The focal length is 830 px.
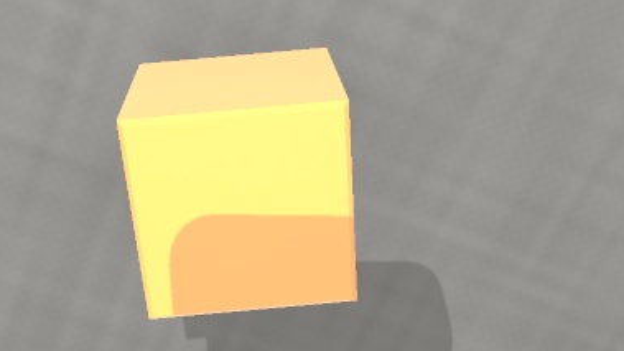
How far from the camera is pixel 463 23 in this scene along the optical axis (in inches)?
4.15

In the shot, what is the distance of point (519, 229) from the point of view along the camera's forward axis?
0.385ft

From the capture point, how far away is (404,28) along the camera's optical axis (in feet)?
0.345

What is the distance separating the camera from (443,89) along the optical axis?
109 mm

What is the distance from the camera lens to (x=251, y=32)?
10.4 cm

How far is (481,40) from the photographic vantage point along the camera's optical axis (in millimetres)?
107

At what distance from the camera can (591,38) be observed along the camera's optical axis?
108 millimetres

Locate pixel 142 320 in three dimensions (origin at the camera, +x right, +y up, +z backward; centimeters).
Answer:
(-2.5, -2.1, -11.8)

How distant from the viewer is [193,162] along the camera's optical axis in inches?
3.32
